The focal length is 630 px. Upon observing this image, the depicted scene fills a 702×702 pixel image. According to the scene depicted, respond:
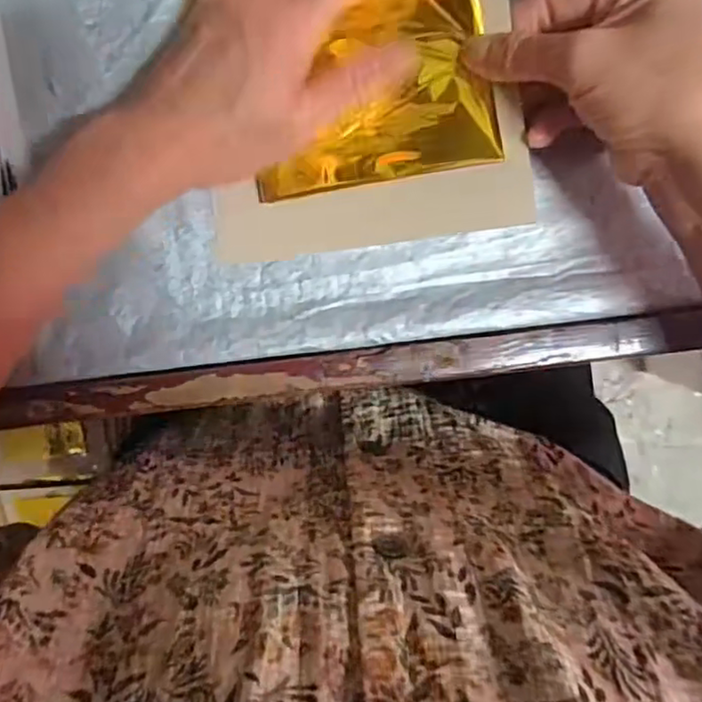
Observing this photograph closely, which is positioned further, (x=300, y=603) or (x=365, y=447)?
(x=365, y=447)

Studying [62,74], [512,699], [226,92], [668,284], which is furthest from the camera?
[668,284]

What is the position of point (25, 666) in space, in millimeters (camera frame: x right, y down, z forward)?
(-112, 107, 215)

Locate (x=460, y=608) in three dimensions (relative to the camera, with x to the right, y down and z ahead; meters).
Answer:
(0.036, 0.089, 0.245)

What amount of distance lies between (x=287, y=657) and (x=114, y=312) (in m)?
0.198

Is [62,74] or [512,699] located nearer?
[512,699]

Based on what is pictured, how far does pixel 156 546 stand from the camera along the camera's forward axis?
0.881ft

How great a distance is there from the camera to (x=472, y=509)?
0.309 meters

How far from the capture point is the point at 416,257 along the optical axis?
1.138 feet

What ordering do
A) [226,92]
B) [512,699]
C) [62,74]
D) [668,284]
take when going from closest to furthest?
[512,699], [226,92], [62,74], [668,284]

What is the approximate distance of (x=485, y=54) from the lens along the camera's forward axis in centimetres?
30.8

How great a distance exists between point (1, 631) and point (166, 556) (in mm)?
65

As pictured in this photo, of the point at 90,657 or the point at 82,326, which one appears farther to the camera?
the point at 82,326

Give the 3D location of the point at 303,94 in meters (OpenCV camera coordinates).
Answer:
(-0.022, -0.117, 0.275)

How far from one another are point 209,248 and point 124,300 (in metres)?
0.055

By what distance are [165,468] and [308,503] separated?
0.253 feet

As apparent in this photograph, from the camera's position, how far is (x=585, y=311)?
0.350 meters

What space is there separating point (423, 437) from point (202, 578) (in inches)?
6.22

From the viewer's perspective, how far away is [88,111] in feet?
1.041

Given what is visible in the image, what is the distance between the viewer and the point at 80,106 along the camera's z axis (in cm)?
31.5

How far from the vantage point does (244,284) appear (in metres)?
0.342

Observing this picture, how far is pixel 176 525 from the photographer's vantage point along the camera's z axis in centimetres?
28.1

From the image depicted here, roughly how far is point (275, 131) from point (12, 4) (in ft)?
0.572
